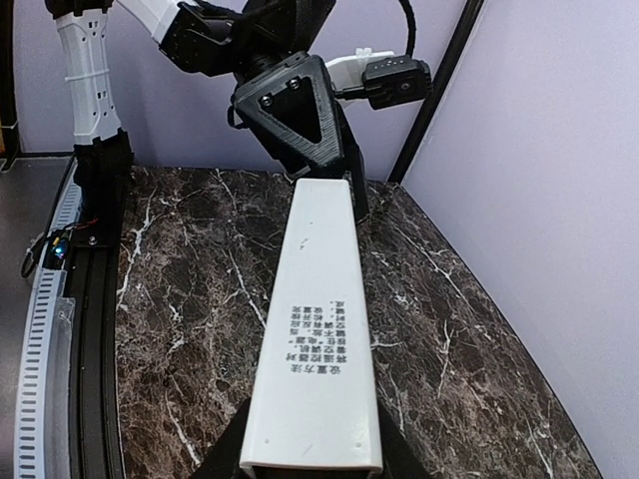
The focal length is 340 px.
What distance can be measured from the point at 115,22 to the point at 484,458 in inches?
37.51

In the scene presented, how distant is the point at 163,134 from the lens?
2.194 feet

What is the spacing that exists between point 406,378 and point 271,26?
1.547 ft

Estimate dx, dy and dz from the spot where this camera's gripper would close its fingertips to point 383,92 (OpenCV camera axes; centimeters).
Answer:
(5.7, -16.6, 15.0)

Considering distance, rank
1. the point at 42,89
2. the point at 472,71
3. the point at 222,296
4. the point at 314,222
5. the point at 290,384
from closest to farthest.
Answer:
the point at 290,384 → the point at 314,222 → the point at 222,296 → the point at 42,89 → the point at 472,71

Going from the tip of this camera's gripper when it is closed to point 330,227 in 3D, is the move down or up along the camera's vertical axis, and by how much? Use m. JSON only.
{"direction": "up", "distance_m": 0.057}

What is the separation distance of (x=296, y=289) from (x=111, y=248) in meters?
0.477

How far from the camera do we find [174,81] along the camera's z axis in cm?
60.4

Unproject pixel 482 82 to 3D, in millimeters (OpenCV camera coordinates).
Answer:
(420, -384, 700)

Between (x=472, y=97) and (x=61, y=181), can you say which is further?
(x=472, y=97)

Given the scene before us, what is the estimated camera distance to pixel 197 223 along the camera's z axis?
58.1 centimetres

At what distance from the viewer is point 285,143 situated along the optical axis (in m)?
0.193

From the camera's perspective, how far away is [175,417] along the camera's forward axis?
12.86 inches

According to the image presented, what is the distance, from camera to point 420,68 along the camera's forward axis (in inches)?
8.85

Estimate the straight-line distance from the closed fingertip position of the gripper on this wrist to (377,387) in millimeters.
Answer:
385

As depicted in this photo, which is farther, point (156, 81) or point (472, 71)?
point (472, 71)

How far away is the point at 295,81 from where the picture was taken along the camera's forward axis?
0.659 ft

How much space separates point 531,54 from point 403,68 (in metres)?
0.606

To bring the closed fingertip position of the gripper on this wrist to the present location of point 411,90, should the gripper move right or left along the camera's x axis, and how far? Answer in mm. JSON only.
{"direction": "right", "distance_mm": 80}

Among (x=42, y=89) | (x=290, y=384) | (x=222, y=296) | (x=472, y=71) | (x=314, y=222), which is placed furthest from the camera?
(x=472, y=71)

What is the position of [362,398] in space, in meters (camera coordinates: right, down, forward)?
(0.012, 0.035, 0.070)

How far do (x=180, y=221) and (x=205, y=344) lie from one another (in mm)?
248

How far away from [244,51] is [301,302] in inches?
10.87

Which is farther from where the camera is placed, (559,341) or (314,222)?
(559,341)

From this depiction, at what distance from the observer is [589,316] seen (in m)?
0.479

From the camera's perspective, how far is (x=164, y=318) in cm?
42.0

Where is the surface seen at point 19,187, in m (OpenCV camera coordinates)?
(-0.564, -0.103, 0.492)
